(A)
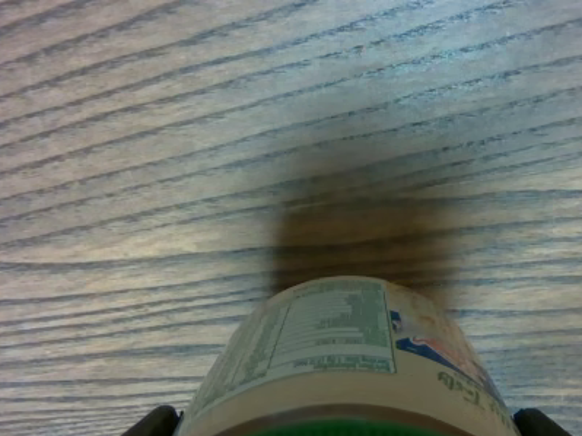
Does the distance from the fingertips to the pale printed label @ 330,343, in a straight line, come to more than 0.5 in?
Yes.
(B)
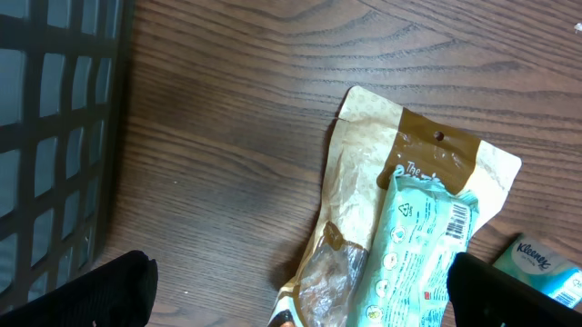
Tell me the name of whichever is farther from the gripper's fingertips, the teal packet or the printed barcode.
The printed barcode.
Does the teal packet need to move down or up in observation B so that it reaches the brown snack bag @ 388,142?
Up.
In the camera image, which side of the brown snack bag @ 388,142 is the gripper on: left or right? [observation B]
Left.
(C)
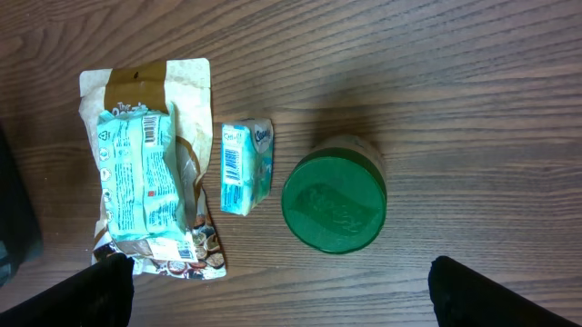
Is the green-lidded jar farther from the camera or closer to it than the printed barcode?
Closer.
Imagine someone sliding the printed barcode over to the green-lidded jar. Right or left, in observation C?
Right.
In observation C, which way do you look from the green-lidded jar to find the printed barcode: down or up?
Up.
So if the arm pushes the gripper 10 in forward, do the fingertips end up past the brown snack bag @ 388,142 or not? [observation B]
Yes.
